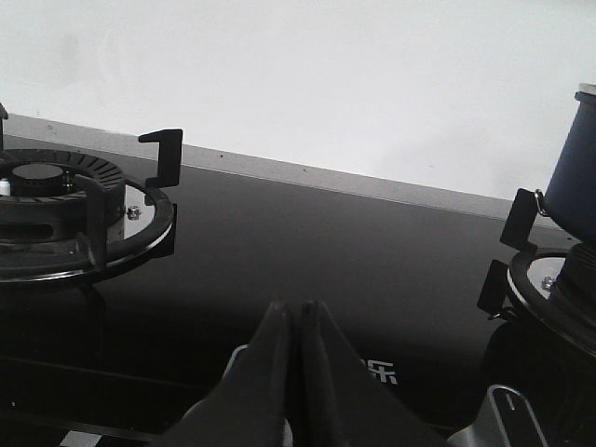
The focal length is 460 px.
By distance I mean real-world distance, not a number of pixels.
* **Distance (the spot at (154, 386), the spot at (252, 15)):** 42.0 centimetres
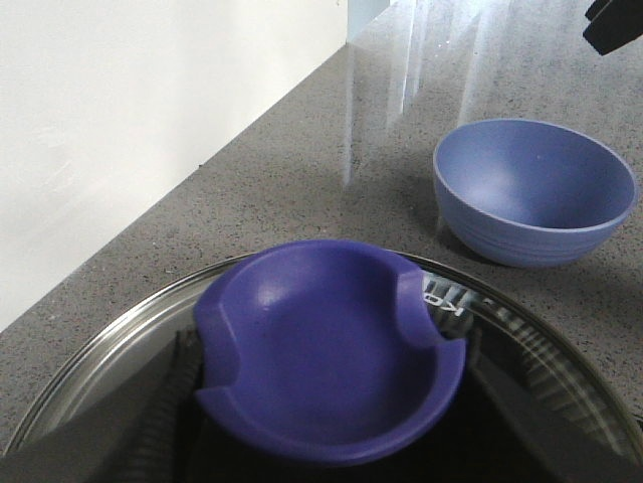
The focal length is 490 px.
* **Distance (the spot at (611, 401), the spot at (130, 266)):** 34.4 centimetres
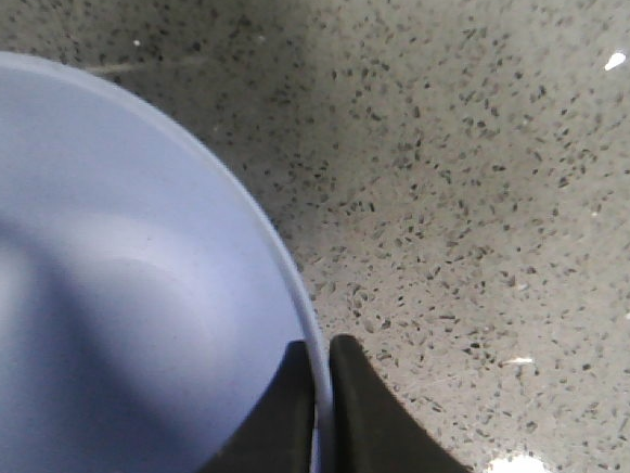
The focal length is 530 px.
* **Distance (the spot at (400, 435), the spot at (364, 373)):** 2.0 centimetres
